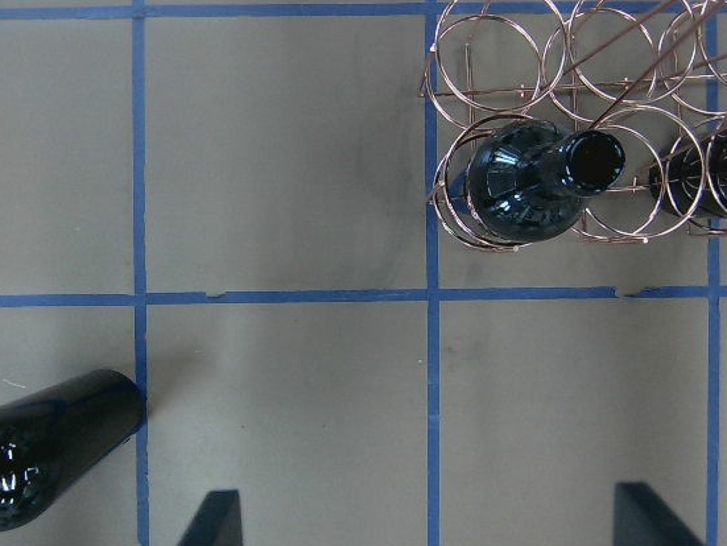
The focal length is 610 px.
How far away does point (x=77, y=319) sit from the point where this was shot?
20.4 in
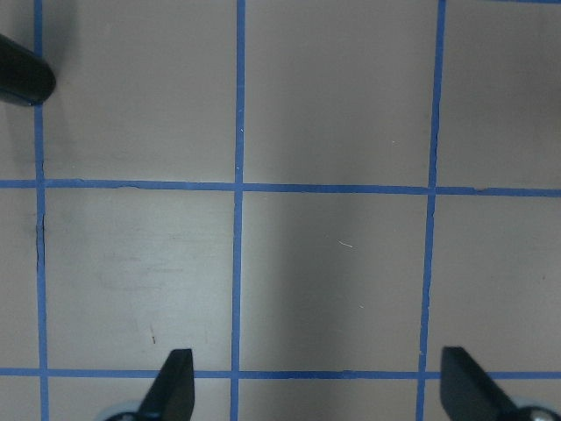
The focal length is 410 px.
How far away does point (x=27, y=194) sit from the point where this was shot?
19.4 in
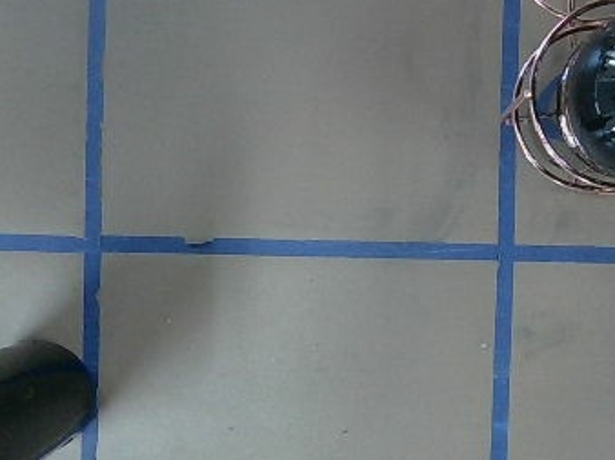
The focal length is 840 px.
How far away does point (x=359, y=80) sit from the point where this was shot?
19.5 in
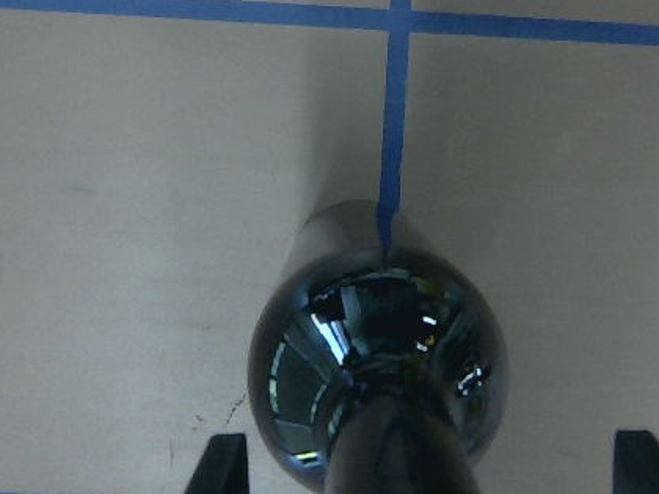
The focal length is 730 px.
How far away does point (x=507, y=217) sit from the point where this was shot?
13.7 in
